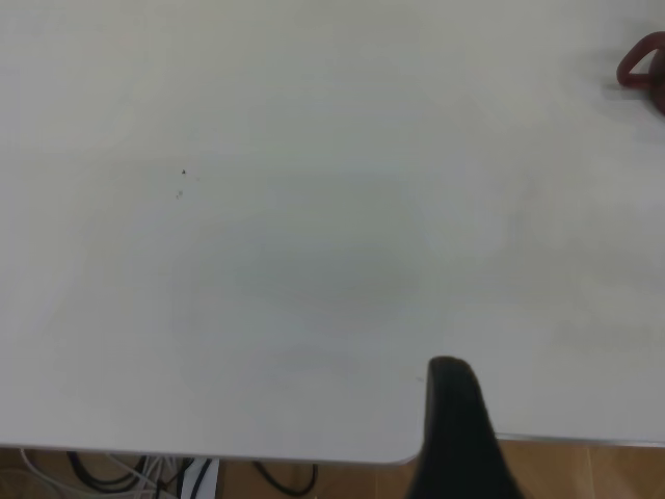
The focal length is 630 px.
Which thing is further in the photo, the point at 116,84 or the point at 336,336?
the point at 116,84

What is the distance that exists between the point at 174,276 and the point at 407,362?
19.4cm

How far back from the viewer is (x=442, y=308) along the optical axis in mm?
491

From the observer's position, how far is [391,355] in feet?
1.560

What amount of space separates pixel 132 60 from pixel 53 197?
0.496 ft

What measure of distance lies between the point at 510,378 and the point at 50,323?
0.346 m

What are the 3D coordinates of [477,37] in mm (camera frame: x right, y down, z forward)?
(130, -206, 603)

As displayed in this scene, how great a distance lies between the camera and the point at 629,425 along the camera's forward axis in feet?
1.494

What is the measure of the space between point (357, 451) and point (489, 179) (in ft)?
0.819

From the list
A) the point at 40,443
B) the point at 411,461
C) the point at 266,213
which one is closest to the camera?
the point at 411,461

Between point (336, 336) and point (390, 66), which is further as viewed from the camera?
point (390, 66)

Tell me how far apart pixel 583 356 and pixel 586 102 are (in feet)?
0.775

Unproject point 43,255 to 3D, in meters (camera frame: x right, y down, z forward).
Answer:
(-0.235, -0.001, 0.508)

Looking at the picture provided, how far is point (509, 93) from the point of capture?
22.71 inches

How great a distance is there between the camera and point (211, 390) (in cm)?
46.4

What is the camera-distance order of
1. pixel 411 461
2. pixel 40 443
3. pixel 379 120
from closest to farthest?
pixel 411 461 < pixel 40 443 < pixel 379 120

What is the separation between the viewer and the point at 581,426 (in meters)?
0.455

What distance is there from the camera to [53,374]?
0.469 m

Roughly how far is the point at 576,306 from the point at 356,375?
17.8cm

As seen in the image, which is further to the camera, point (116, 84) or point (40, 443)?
point (116, 84)

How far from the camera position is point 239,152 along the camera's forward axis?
55.0 centimetres

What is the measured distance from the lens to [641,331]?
484mm

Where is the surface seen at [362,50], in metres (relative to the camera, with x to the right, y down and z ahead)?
(0.021, -0.193, 0.597)
